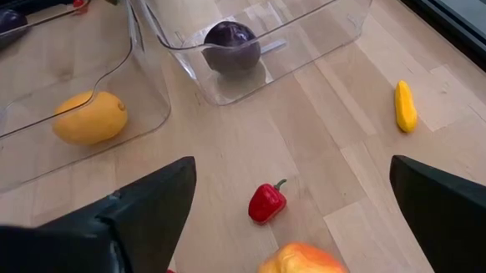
which direction should the gripper slide sideways so it gets closer to the yellow lemon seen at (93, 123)?

left

Keeping the yellow lemon where it is, which way must the orange pepper seen at (299, 259) be moved to reach it, right or left?

left

Should a helper move the round dark purple fruit seen at (232, 59) left or right, as seen here, to put it in line with the gripper?

right

If the robot picked up the yellow lemon, which way would it have to carry it in the image to reach the orange pepper seen at (299, 259), down or up?

down

Assuming the round dark purple fruit seen at (232, 59) stays put, should the orange pepper seen at (299, 259) be carried down or up in the picture to reach it?

up

To bring the small red pepper seen at (268, 201) over to the orange pepper seen at (299, 259), does the robot need to move it down or up in the image?

down

Where the yellow lemon is the reference, is the small red pepper seen at (268, 201) right or left of it in the photo?

right

